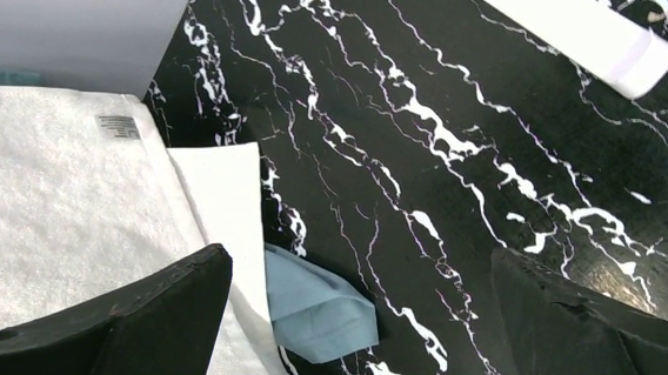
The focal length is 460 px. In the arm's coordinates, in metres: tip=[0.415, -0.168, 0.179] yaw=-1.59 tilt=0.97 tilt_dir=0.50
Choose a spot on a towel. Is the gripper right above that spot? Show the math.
Towel: at (71, 207)
Spot straight below the gripper: (519, 218)
Error right in the picture: about -0.293 m
Error up in the picture: about -0.003 m
Picture right, in the arm's axes = (cos(yaw), sin(yaw)) = (cos(-1.59), sin(-1.59)) = (-0.019, -1.000)
Picture up, in the arm's axes = (-sin(yaw), cos(yaw)) = (1.000, -0.019)
Move = error right * picture right + error up * picture up = -0.293 * (-0.019, -1.000) + (-0.003) * (1.000, -0.019) = (0.003, 0.293) m
New position = tip + move = (0.415, -0.168) + (0.003, 0.293) = (0.418, 0.125) m
Length of the move = sqrt(0.003^2 + 0.293^2) = 0.293 m
Lined up (within 0.02 m)? 0.293 >= 0.02, so no
